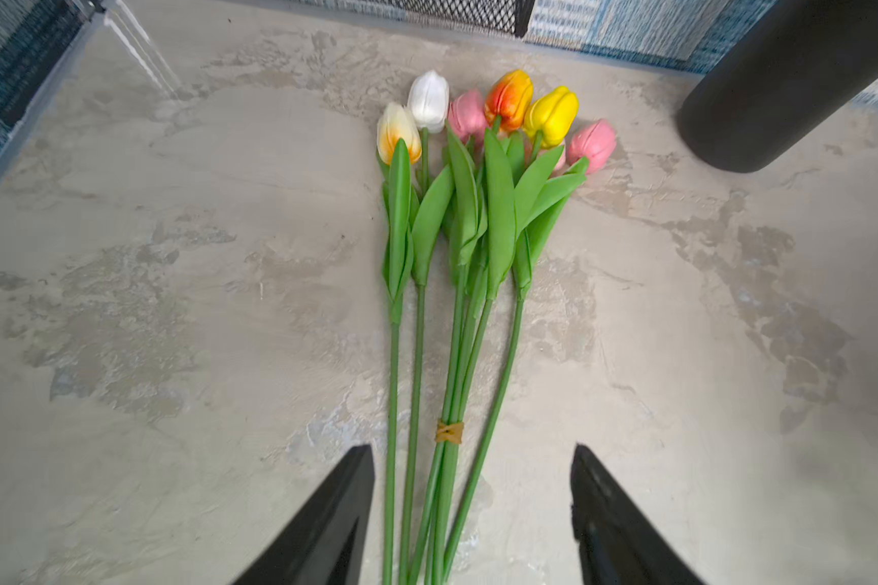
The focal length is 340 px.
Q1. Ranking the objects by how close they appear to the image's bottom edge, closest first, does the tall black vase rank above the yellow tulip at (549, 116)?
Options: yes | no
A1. no

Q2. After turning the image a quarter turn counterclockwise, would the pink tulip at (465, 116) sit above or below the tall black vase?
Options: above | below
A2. below

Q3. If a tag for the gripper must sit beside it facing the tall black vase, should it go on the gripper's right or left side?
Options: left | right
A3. right

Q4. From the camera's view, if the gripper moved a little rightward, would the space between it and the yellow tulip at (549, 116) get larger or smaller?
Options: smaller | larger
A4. smaller

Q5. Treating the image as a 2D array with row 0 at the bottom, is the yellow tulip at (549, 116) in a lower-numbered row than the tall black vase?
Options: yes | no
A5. yes

